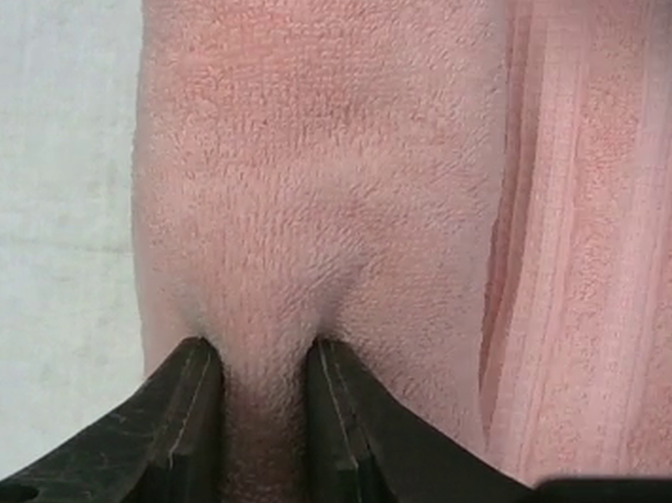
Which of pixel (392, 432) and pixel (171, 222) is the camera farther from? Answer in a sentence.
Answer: The farther one is pixel (171, 222).
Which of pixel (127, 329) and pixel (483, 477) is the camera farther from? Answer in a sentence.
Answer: The farther one is pixel (127, 329).
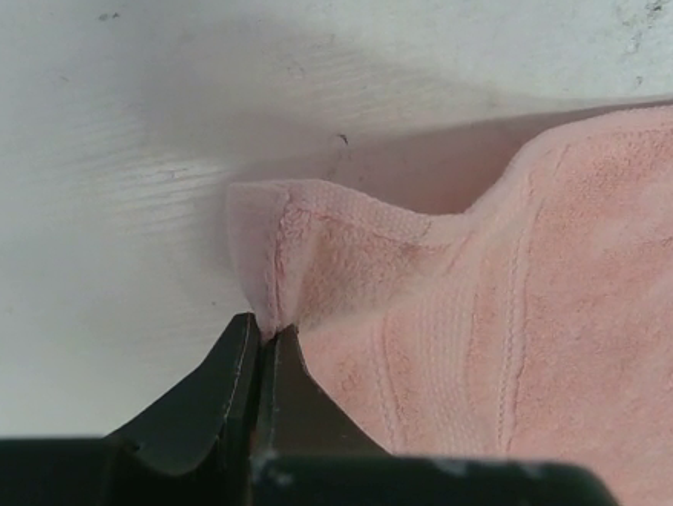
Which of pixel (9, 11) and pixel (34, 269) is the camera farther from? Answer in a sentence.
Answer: The farther one is pixel (34, 269).
